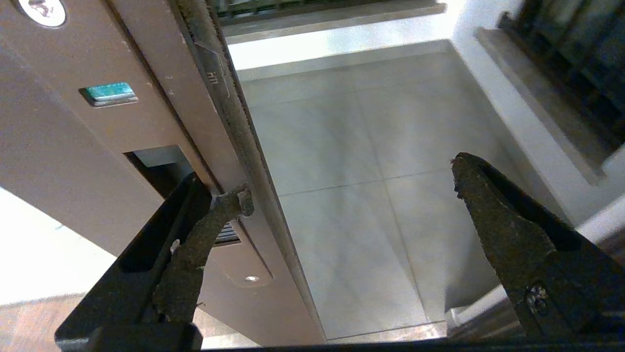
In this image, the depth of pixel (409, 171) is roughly 1.39 metres.
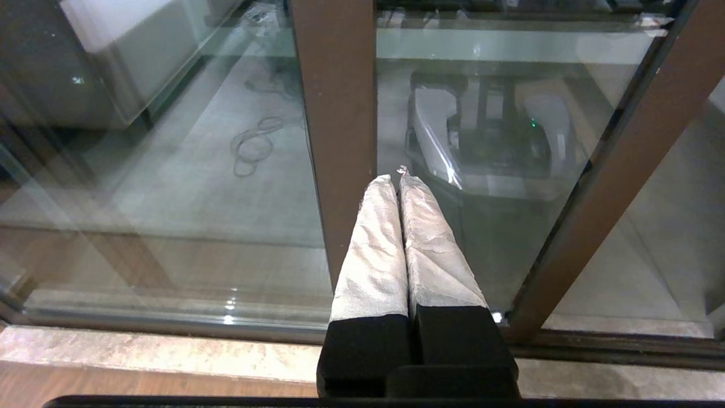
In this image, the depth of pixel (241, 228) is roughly 0.71 metres.
